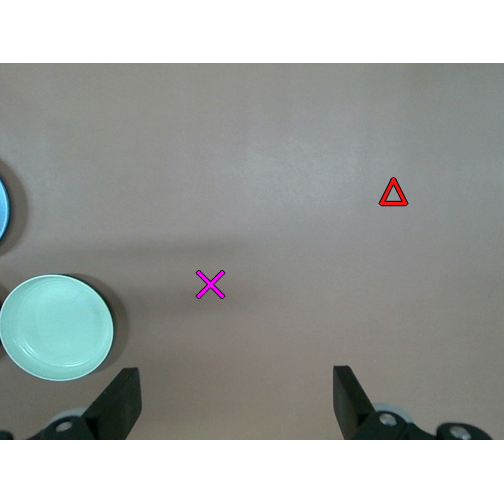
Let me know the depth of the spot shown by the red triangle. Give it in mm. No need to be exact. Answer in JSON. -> {"result_mm": 577}
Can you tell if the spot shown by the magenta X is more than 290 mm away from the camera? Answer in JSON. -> {"result": true}
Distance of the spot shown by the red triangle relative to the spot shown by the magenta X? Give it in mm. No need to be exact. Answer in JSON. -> {"result_mm": 368}
